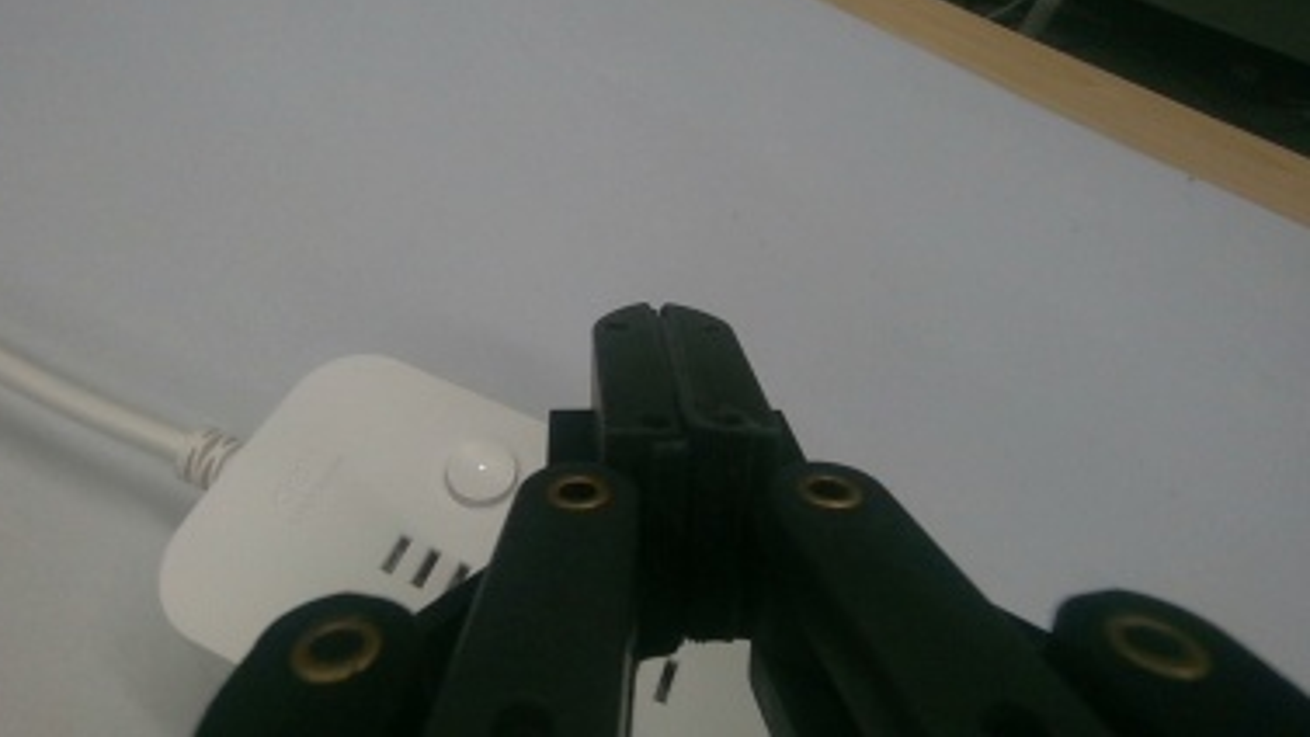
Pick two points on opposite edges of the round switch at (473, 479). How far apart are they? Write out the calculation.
Physical size ≈ 1.4 cm
Edges: (456, 497), (505, 448)
Apparent size = √((505 − 456)² + (497 − 448)²) = 69 px
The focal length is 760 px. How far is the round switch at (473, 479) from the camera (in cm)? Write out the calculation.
Distance = focal length × physical size ÷ apparent size = 760 × 1.4 ÷ 69 = 15.4 cm
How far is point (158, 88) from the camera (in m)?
0.264
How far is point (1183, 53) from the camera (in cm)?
127.2
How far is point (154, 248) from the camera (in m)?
0.220
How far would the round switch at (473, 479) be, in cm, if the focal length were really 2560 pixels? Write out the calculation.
Distance = focal length × physical size ÷ apparent size = 2560 × 1.4 ÷ 69 = 51.9 cm
